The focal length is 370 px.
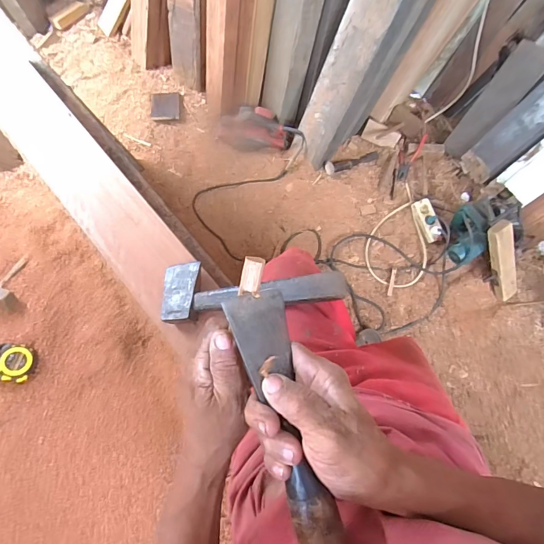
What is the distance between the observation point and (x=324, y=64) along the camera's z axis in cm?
118.2

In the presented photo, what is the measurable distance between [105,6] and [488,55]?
1.588 meters

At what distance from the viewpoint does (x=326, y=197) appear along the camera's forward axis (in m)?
1.408

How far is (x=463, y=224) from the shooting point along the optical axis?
1.266 meters

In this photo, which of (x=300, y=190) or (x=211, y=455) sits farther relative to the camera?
(x=300, y=190)

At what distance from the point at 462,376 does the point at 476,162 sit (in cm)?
75.2

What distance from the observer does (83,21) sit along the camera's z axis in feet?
5.441

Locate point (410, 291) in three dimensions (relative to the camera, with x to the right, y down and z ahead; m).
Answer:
(0.507, 0.073, 1.349)

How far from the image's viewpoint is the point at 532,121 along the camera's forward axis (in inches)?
44.57

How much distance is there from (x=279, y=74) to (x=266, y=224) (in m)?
0.521

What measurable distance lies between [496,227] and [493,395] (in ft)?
1.877

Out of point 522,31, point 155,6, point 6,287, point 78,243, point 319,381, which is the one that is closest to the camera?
point 319,381

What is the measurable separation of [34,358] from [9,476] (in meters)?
0.207

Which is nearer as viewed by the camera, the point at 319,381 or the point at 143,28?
the point at 319,381

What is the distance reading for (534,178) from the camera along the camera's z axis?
1.207m

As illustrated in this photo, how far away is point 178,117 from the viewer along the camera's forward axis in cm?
150.3

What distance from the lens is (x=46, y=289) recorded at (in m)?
0.827

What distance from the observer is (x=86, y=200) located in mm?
756

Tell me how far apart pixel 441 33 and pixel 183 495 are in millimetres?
1504

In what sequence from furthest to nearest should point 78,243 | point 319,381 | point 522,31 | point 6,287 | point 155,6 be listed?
point 155,6 → point 522,31 → point 78,243 → point 6,287 → point 319,381

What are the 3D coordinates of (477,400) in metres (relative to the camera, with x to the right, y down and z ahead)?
(0.697, 0.436, 1.252)

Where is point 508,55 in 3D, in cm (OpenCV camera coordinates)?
(78.3, -71.8, 122.5)
